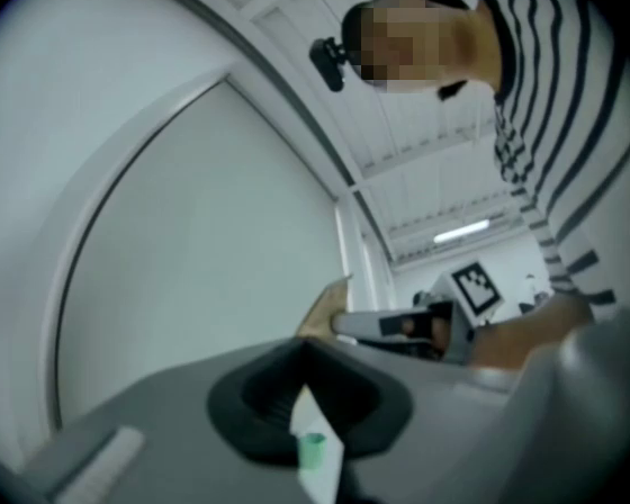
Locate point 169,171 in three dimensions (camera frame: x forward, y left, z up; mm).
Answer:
(376, 431, 246)

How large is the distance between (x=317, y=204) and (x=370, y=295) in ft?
2.942

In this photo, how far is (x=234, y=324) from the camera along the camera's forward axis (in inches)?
17.68

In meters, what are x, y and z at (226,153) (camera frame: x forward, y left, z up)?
(0.616, 0.375, 0.430)

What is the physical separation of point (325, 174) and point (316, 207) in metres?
0.500

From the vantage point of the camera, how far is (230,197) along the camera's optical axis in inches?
22.70

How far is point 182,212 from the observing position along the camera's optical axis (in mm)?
399

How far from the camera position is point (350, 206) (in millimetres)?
1783

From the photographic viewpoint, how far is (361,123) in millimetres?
1412

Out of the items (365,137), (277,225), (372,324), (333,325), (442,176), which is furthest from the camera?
(442,176)

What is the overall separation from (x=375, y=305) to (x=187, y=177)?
2.296 meters

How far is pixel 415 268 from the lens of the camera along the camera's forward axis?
4.011m

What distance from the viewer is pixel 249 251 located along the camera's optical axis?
592mm

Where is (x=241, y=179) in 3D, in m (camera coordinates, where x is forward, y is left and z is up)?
(0.658, 0.313, 0.316)

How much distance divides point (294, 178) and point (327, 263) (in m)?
0.657

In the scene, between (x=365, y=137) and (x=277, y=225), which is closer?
(x=277, y=225)

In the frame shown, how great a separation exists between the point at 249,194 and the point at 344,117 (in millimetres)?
1349

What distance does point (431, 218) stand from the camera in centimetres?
284.5

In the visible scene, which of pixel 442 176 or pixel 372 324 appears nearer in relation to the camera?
pixel 372 324

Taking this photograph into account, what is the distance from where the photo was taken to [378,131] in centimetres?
148.6

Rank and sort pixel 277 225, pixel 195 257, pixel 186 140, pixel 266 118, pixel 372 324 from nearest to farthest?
pixel 372 324
pixel 195 257
pixel 186 140
pixel 277 225
pixel 266 118

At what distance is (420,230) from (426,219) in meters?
0.243

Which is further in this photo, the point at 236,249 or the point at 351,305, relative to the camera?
the point at 351,305
